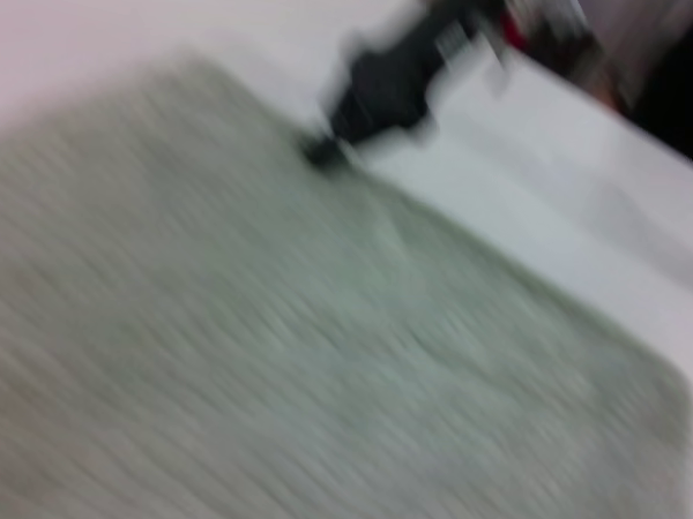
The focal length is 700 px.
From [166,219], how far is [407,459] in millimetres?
168

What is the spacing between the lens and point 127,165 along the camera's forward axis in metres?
0.38

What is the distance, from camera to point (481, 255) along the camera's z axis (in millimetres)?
454

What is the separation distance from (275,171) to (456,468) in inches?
8.29

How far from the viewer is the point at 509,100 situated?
70.6 centimetres

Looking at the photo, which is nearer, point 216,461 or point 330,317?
point 216,461

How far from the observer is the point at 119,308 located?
30.6 cm

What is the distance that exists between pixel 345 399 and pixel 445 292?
11.8cm

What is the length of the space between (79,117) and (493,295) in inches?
10.30

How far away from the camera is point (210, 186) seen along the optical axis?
1.299 ft

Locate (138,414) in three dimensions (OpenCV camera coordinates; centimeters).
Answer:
(-8.0, 6.0, 27.2)

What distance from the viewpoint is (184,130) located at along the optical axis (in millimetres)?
424

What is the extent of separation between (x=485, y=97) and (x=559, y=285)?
271 mm

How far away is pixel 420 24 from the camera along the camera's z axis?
1.362 ft

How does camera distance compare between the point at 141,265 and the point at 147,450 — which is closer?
the point at 147,450

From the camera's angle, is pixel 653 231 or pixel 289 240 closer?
pixel 289 240

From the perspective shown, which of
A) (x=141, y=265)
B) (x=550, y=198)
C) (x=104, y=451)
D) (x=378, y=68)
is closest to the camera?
(x=104, y=451)

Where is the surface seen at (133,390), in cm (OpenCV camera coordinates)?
(-8.4, 5.2, 27.9)

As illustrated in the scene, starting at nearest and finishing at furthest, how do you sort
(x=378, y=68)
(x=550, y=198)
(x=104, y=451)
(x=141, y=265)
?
(x=104, y=451) < (x=141, y=265) < (x=378, y=68) < (x=550, y=198)

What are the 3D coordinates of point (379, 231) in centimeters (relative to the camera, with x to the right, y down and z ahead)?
(2.0, -1.7, 43.2)

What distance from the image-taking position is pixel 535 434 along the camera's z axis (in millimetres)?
356

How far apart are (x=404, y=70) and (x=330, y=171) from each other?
8.3 cm

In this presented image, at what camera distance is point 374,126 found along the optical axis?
1.371ft
